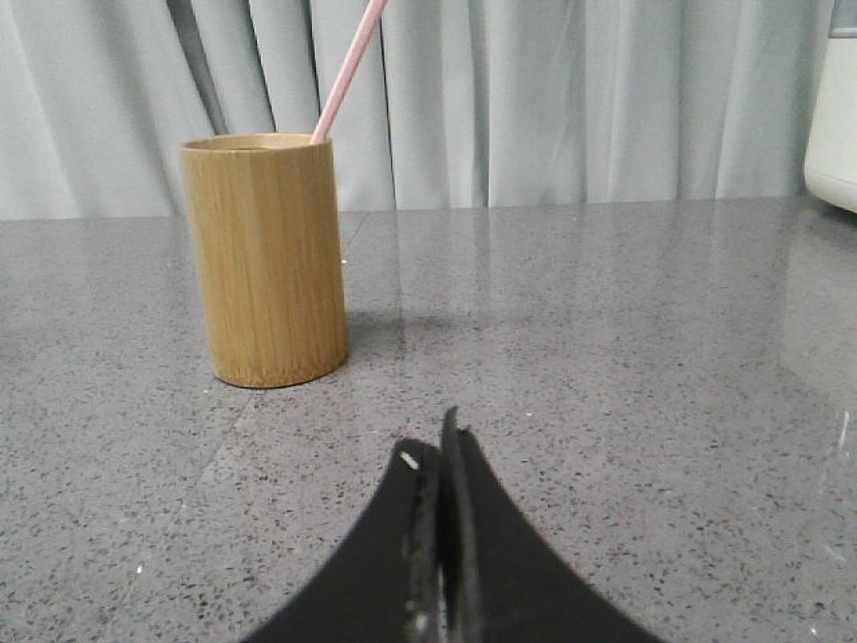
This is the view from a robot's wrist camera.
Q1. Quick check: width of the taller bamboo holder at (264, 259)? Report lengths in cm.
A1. Around 7.6 cm, I'd say.

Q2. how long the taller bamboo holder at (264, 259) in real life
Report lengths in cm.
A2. Approximately 15.0 cm.

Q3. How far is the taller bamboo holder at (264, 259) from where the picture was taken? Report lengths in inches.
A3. It's 13.4 in away.

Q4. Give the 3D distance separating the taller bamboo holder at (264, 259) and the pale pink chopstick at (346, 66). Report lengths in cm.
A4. It's about 11.0 cm.

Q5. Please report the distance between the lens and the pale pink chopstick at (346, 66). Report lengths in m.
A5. The camera is 0.348 m from the pale pink chopstick at (346, 66).

